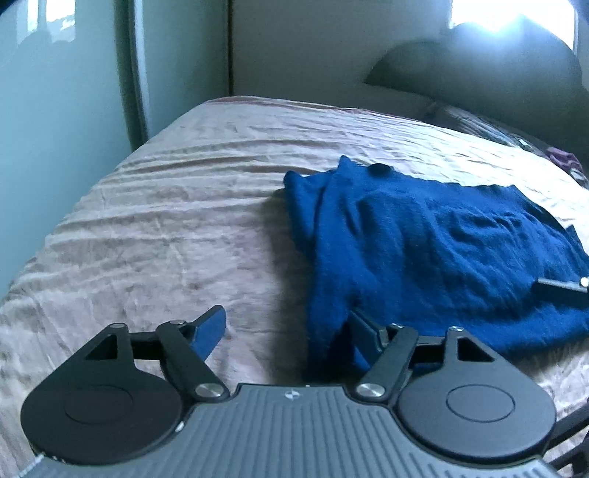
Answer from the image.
pixel 394,363 depth (from camera)	0.072 metres.
pixel of the blue garment	423,250
bed position in the image	165,220
pixel 145,153 distance to camera	0.357 metres.
